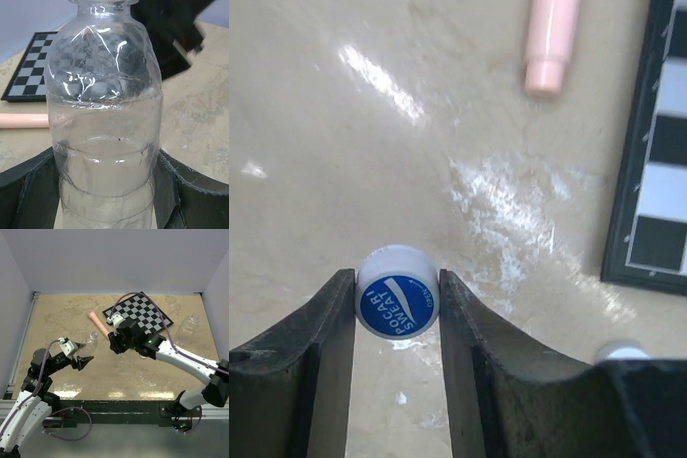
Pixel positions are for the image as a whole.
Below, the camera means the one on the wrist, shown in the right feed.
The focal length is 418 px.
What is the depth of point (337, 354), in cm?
10.3
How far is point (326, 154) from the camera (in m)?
0.330
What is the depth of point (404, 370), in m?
0.326
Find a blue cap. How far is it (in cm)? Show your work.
Location: (396, 305)
Opposite edges: (397, 244), (397, 339)
Size in pixels = 339 − 244 = 95 px
Physical size ≈ 3.2 cm
Distance from the camera = focal length × physical size ÷ size in pixels = 418 × 3.2 ÷ 95 = 14.1 cm
